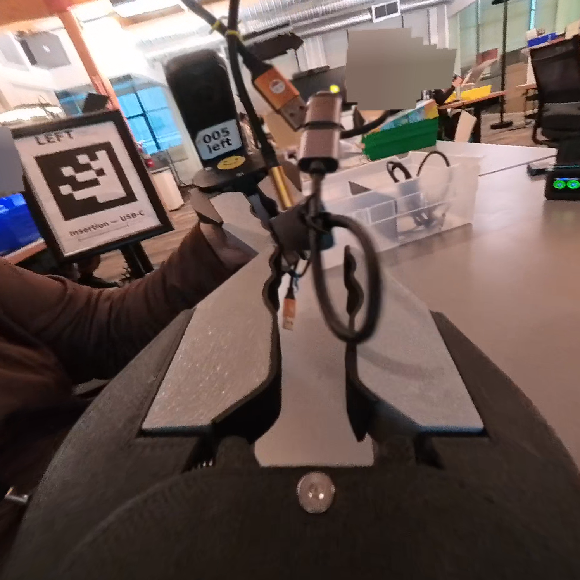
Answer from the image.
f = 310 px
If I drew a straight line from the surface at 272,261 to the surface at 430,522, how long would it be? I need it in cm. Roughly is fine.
Around 9 cm.
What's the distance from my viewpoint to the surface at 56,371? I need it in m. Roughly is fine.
Around 0.37 m.
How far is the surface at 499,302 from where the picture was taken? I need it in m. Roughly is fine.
Around 0.31 m.
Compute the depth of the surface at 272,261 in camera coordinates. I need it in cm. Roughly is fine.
Around 12 cm.
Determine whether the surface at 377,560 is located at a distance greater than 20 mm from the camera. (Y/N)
Y.
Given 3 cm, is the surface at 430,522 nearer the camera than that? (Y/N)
N.
